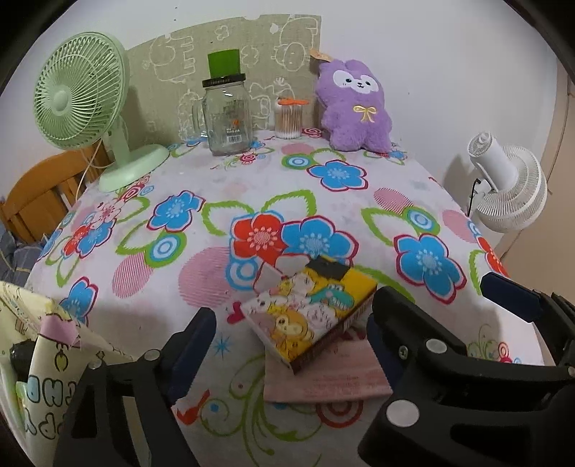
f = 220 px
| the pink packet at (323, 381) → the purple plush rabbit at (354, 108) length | 38.4 cm. |
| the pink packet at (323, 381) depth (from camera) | 11.3 cm. |
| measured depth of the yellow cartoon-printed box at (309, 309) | 12.3 cm. |
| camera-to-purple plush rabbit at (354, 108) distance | 30.7 cm. |
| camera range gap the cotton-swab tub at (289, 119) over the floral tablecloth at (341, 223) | 14.6 cm. |
